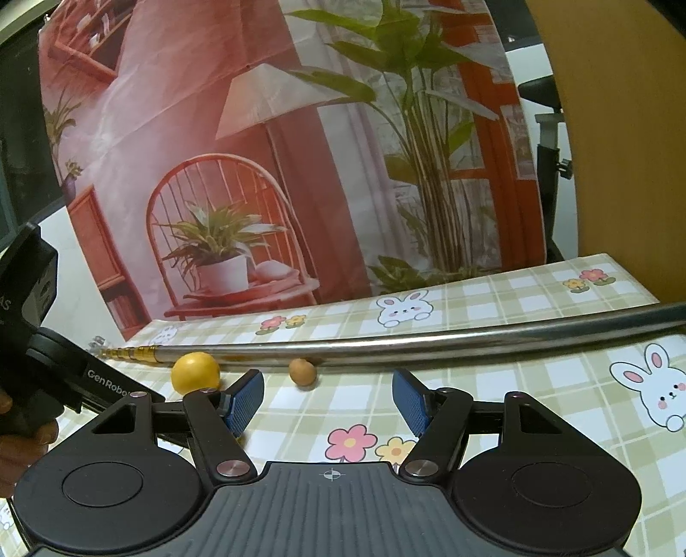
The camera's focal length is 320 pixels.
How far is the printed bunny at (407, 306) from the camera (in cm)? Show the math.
Real size ≈ 6.3 cm
Edge pixels: (380, 313), (427, 302)
Apparent size = √((427 − 380)² + (313 − 302)²) = 48 px
Distance from the camera = focal length × real size / apparent size = 320 × 6.3 / 48 = 42.0 cm
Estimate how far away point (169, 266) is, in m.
0.764
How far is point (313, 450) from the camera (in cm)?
24.2
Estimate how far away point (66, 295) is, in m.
1.125
